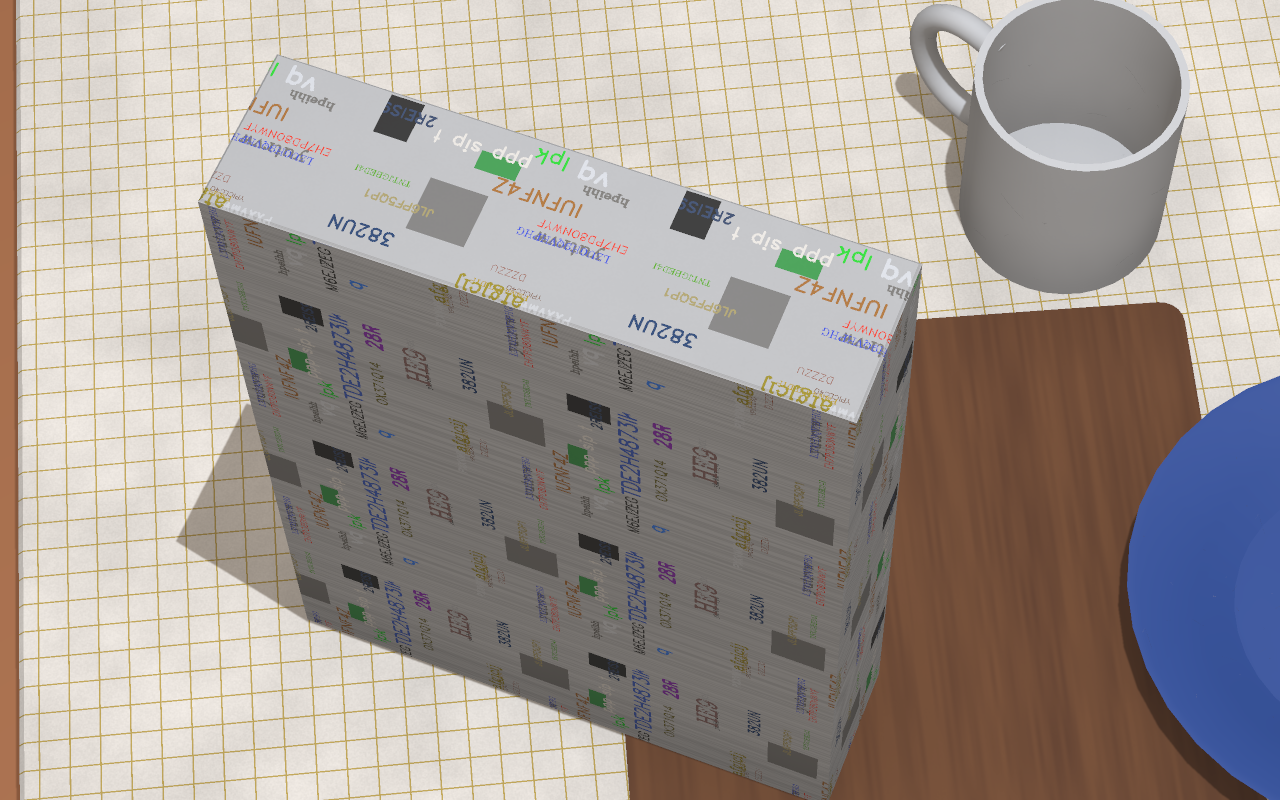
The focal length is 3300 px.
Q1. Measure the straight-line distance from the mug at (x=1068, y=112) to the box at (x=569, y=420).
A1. Going straight from the mug at (x=1068, y=112) to the box at (x=569, y=420) covers 37 centimeters.

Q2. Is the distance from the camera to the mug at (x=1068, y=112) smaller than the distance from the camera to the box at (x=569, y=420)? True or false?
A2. False

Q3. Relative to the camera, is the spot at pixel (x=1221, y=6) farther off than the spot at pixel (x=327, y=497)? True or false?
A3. True

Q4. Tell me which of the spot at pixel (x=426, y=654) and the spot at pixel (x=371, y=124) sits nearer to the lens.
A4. Between the spot at pixel (x=426, y=654) and the spot at pixel (x=371, y=124), the lens is nearest to the spot at pixel (x=371, y=124).

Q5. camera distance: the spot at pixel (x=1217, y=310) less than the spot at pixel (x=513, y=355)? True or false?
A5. False

